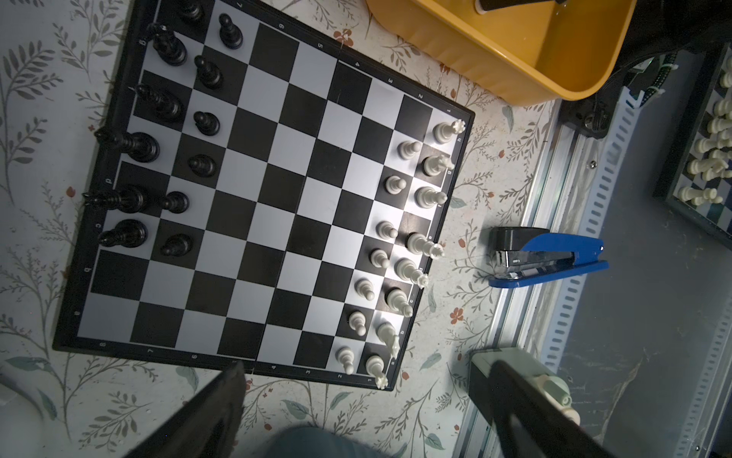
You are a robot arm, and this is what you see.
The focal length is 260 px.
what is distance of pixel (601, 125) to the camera It's about 307mm away.
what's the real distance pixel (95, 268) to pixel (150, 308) About 45mm, straight-line.
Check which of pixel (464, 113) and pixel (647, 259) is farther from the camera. It's pixel (647, 259).
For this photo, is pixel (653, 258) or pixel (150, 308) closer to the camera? Pixel (150, 308) is closer to the camera.
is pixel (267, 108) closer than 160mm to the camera No.
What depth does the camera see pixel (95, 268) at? Approximately 191mm.
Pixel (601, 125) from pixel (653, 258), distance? I'd say 222mm.
